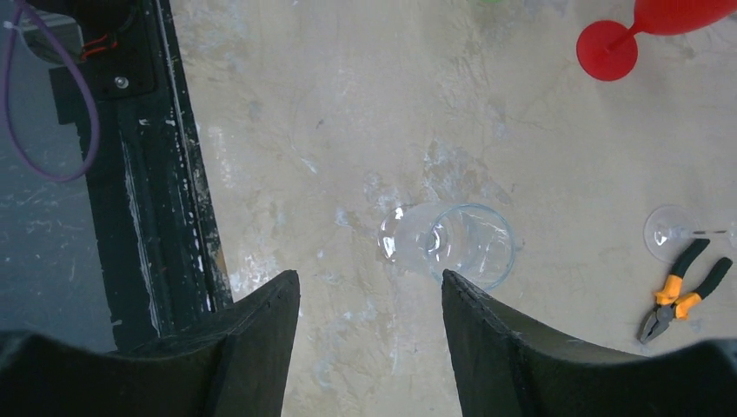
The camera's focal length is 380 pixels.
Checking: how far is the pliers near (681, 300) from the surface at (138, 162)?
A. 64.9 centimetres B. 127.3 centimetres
A.
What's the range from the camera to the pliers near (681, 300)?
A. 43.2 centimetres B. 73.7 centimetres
A.
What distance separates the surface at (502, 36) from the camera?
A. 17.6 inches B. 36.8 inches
A.
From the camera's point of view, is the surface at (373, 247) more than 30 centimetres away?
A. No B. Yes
B.
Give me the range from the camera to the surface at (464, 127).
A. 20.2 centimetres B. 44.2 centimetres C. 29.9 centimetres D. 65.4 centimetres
B.
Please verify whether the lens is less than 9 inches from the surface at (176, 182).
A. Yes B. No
B.
